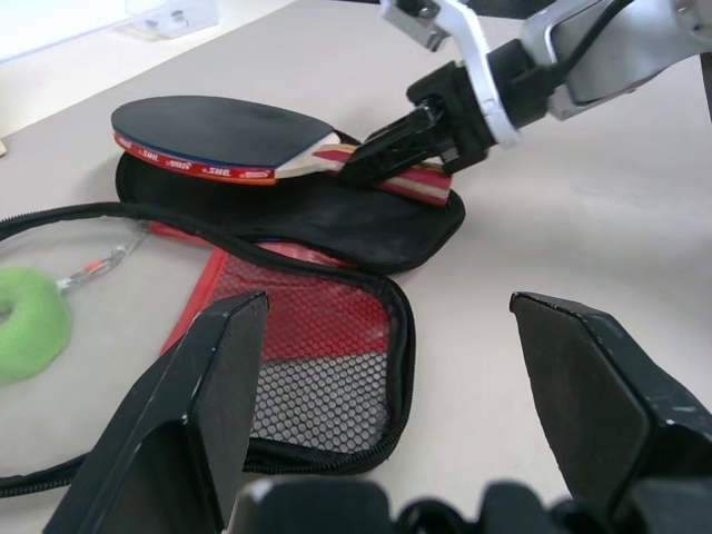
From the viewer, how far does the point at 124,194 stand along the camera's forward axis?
12.12 inches

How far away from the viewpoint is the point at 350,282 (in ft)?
0.80

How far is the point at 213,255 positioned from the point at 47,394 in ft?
0.35

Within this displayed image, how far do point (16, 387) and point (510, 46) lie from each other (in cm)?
31.1

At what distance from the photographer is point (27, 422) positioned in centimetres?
20.0

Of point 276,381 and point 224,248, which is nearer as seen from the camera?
point 276,381

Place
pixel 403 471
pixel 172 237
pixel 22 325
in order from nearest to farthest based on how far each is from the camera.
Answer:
pixel 403 471, pixel 22 325, pixel 172 237

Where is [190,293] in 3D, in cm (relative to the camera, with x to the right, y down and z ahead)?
(-9.4, 1.4, 25.2)

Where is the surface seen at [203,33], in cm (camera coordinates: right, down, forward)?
(-21.6, -33.4, 62.0)

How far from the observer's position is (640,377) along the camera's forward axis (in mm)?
64

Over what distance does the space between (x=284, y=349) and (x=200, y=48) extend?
0.51m

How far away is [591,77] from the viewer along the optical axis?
0.23 metres

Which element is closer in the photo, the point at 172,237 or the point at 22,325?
the point at 22,325

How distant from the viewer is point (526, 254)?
265 mm

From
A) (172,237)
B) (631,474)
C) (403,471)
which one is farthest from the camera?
(172,237)

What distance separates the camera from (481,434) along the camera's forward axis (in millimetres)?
186

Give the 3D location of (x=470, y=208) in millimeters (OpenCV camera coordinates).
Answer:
(77, -41, 298)

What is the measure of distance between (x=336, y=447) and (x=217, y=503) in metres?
0.12

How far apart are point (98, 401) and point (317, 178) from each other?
19.1 centimetres

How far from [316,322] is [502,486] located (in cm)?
17.3

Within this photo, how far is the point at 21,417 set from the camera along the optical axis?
0.661 feet

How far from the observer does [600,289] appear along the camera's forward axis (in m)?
0.24

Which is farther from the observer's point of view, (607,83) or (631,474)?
(607,83)
